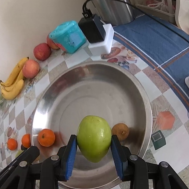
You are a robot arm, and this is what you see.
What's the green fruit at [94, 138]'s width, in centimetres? 3.7 centimetres.
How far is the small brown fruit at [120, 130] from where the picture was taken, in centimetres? 14.0 centimetres.
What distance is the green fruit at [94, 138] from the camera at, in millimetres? 102 millimetres.
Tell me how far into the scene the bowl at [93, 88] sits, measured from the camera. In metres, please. 0.210 metres.
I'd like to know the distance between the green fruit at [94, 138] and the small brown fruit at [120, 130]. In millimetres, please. 52 millimetres.
